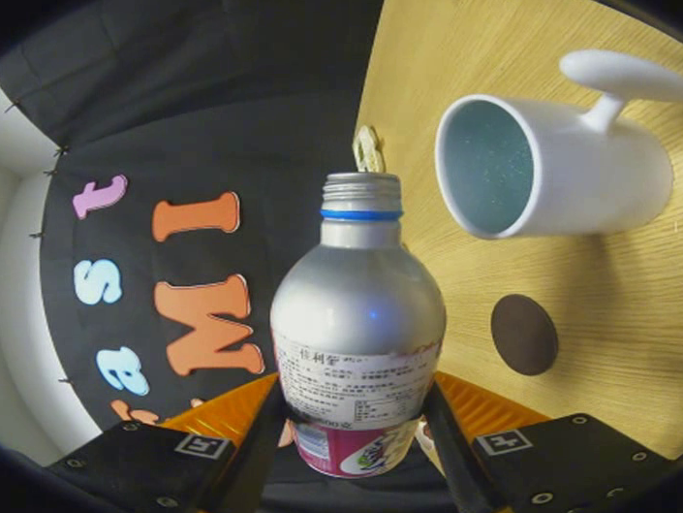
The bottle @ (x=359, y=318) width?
0.058 m
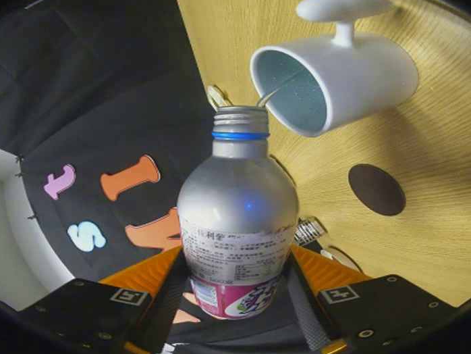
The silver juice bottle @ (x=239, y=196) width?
0.057 m
